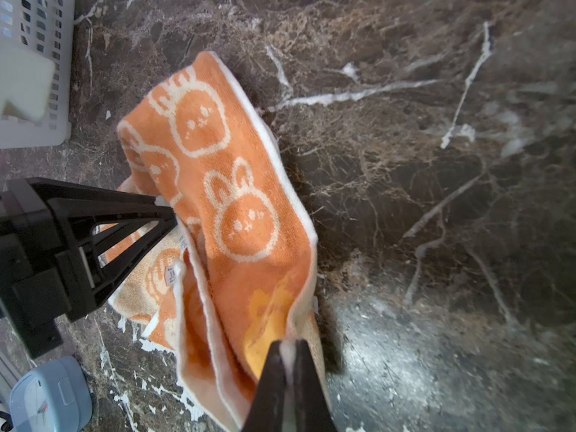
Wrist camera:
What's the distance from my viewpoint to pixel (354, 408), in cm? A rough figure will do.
approx. 15 cm
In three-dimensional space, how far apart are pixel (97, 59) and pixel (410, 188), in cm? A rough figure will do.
approx. 35 cm
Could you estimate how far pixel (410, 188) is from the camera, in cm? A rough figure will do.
approx. 13 cm
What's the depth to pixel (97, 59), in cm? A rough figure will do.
approx. 27 cm
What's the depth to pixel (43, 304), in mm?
approx. 121 mm
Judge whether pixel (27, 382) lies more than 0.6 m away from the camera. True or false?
false
